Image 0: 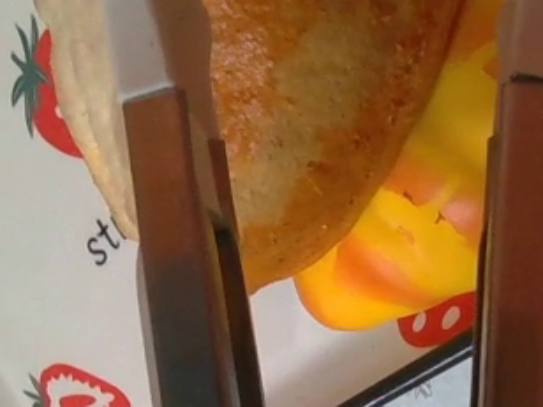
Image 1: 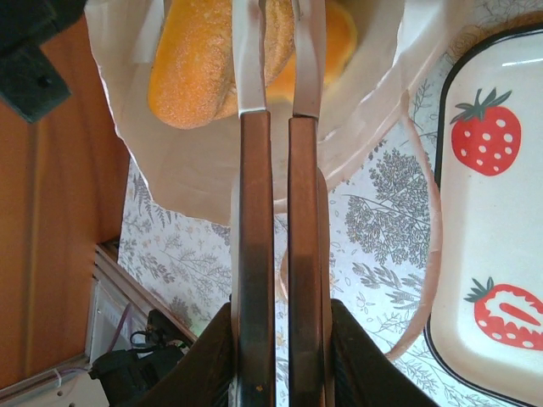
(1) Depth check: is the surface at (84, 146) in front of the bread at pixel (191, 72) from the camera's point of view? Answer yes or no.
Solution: no
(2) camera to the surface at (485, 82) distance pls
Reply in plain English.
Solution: The distance from the camera to the surface at (485, 82) comes out to 0.244 metres.
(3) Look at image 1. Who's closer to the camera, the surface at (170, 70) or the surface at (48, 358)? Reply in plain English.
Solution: Of the surface at (170, 70) and the surface at (48, 358), nearest the camera position is the surface at (170, 70).
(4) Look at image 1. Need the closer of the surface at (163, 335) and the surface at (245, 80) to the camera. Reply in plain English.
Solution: Of the surface at (163, 335) and the surface at (245, 80), the one in front from the camera's view is the surface at (245, 80).
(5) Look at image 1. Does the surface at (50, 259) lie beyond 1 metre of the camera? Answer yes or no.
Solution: no
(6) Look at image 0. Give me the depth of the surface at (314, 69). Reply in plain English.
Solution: The depth at the surface at (314, 69) is 0.133 metres.
